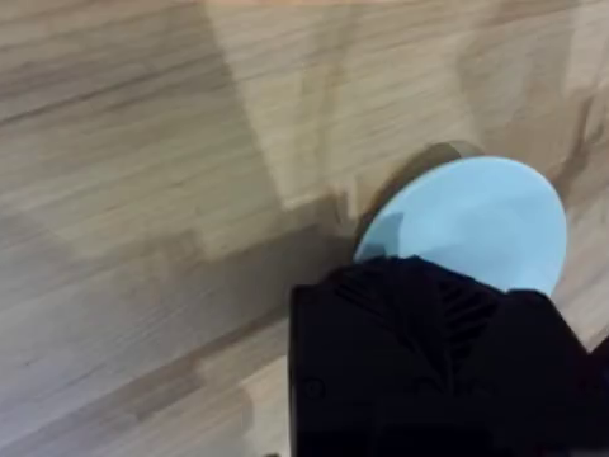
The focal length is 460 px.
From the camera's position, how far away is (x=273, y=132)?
15.4 cm

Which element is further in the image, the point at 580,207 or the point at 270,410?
the point at 580,207

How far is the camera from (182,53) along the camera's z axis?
12.6 cm

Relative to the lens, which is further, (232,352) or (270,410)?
(270,410)

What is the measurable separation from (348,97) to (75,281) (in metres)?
0.111

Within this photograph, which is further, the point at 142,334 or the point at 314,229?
the point at 314,229

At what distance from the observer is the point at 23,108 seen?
106 mm

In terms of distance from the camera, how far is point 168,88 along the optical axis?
0.415ft

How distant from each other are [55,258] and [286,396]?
0.427 ft

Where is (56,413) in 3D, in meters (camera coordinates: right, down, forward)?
(-0.079, 0.059, 0.143)

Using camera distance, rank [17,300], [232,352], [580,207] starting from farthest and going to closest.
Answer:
[580,207] → [232,352] → [17,300]

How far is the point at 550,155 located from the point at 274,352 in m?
0.208

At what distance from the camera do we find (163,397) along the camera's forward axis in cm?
16.9

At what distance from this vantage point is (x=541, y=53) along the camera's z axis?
23.9cm

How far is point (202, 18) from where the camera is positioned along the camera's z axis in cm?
12.6

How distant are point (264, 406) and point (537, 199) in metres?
0.151

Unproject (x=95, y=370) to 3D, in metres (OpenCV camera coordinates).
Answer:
(-0.068, 0.046, 0.146)

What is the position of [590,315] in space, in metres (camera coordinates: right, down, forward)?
(0.291, 0.089, 0.488)

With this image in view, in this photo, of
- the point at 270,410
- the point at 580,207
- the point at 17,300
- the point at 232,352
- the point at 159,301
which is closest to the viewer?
the point at 17,300

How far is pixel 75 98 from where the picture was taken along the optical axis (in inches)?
4.44

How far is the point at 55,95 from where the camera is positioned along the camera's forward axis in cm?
11.0

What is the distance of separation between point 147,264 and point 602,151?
0.327 m

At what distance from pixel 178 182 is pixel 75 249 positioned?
0.115ft
